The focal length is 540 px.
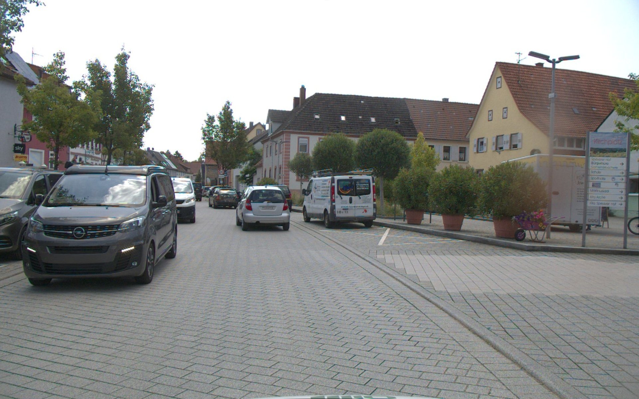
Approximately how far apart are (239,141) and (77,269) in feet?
164

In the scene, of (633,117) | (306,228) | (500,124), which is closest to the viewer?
(633,117)

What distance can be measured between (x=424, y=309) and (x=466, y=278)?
2559mm

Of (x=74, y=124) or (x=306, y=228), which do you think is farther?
(x=306, y=228)

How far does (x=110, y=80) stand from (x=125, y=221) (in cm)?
1552

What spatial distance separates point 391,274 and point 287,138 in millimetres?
47305

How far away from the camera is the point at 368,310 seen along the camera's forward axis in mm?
7206

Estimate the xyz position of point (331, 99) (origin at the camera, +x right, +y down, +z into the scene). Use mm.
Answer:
(774, -10463, 61059)

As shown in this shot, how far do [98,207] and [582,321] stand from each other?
25.1 ft

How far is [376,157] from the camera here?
26.7m

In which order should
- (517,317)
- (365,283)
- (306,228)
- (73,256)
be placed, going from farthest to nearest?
(306,228), (365,283), (73,256), (517,317)

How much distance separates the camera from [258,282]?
9.20 m

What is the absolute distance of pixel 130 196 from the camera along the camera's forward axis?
12.0 meters

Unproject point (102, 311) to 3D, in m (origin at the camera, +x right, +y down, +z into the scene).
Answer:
(-2.91, 1.44, 7.05)

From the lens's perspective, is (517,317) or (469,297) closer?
(517,317)

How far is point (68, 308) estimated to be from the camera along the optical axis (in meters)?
7.29

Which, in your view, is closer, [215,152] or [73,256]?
[73,256]

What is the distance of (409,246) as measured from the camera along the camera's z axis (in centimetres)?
1476

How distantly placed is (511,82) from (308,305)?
147 ft

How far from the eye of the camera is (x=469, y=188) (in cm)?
1774

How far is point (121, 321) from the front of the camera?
21.5 feet

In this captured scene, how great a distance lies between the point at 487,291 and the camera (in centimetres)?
841

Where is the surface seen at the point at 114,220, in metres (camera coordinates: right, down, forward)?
(-3.44, 0.38, 8.80)
